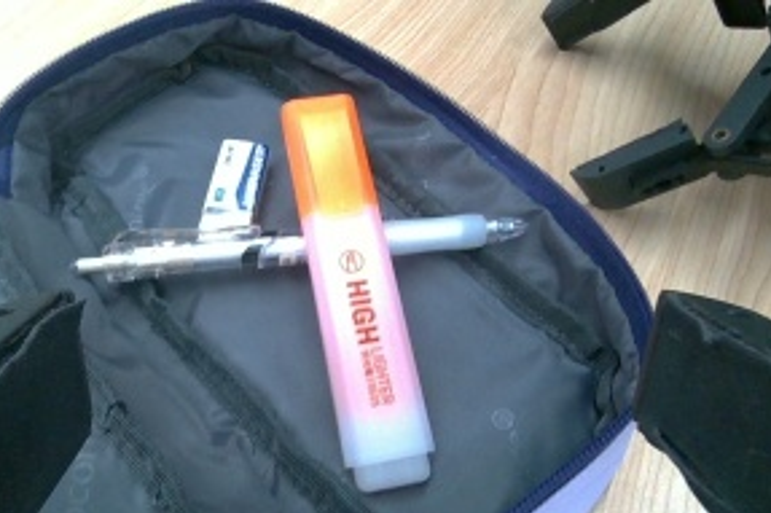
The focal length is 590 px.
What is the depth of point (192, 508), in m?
0.142
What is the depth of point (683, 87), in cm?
26.7
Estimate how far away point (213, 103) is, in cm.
22.6
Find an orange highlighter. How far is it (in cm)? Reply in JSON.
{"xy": [369, 363], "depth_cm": 16.7}
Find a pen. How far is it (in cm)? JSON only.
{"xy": [138, 261], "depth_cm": 18.3}
